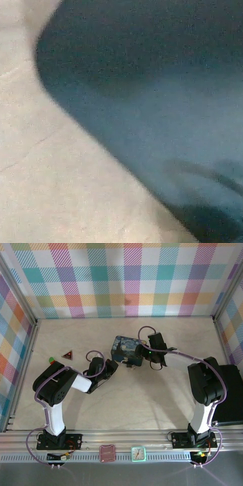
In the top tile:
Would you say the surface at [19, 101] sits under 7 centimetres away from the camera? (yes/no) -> no
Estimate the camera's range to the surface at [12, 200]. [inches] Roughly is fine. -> about 4 inches
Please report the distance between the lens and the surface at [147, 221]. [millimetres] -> about 135 millimetres
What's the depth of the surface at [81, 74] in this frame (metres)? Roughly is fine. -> about 0.09 metres
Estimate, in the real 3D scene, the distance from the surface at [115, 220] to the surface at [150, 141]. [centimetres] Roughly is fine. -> about 3 centimetres
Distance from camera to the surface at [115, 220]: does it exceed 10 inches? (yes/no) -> no
